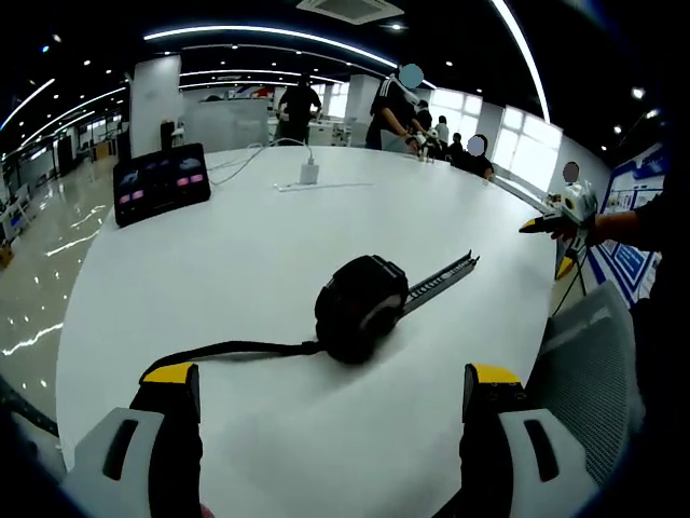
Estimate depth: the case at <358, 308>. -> Depth: 16.5 centimeters.
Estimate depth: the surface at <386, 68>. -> Depth: 382.5 centimeters.
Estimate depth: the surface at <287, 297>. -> Depth: 25.8 centimeters.
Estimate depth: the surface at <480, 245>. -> Depth: 46.3 centimeters.
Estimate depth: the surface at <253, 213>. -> Depth: 41.1 centimeters.
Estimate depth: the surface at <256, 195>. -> Depth: 48.0 centimeters.
